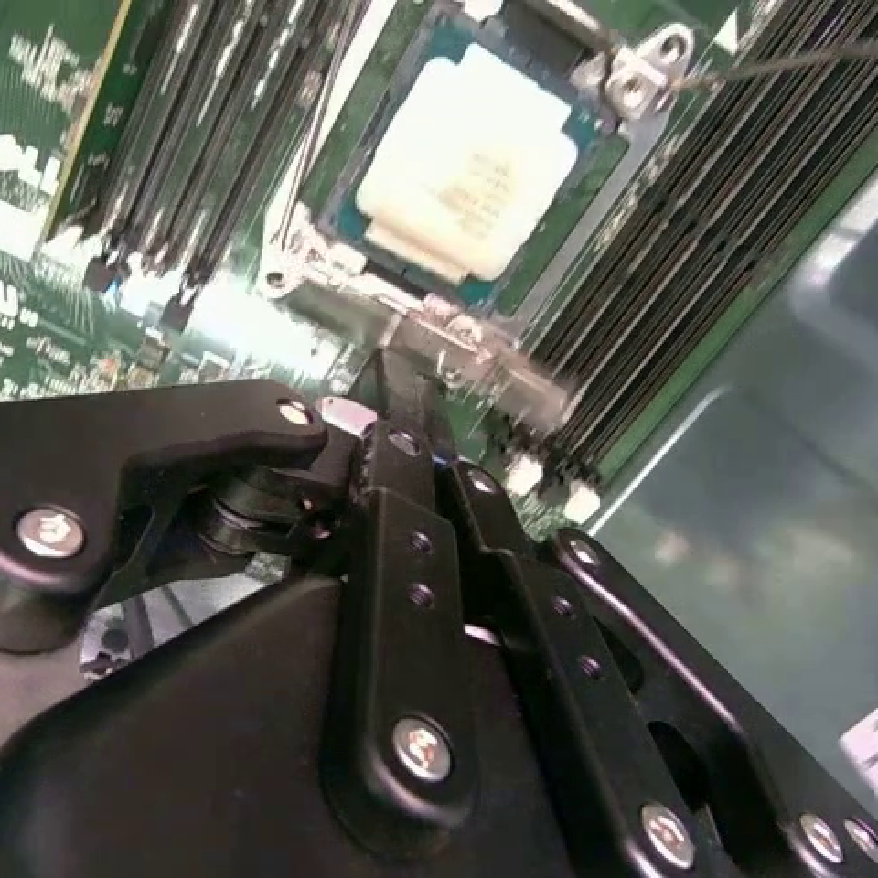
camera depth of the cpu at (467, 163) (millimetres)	173
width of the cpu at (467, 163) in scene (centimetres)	4
